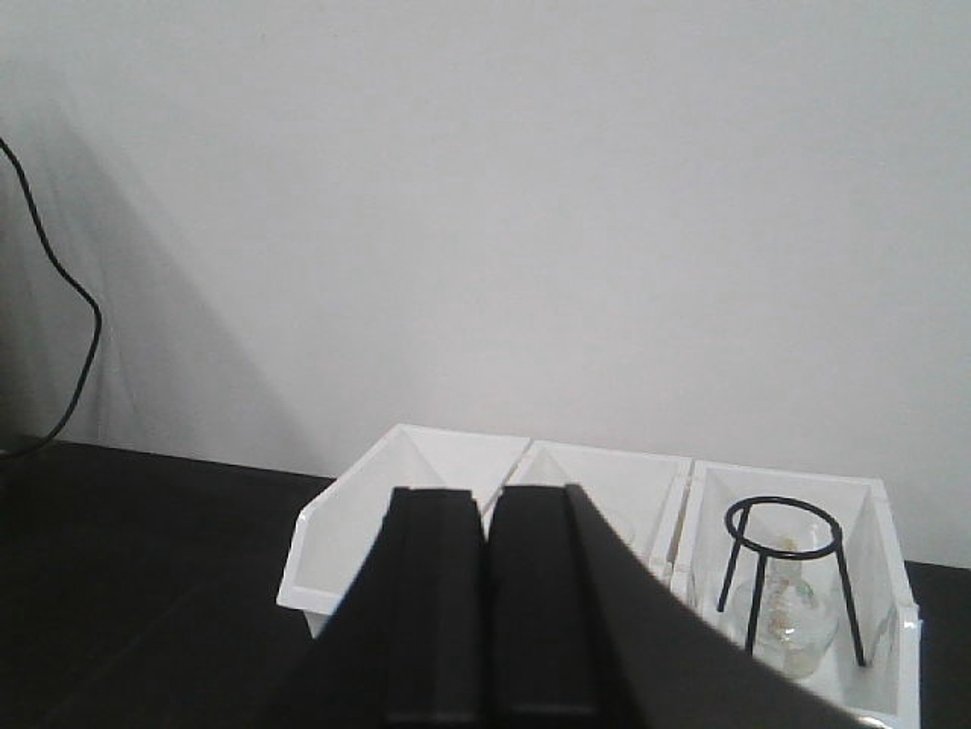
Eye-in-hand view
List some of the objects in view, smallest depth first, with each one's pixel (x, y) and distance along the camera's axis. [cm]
white plastic bin: [885, 691]; 49.7 cm
white plastic bin: [334, 533]; 68.0 cm
white plastic bin: [641, 495]; 72.0 cm

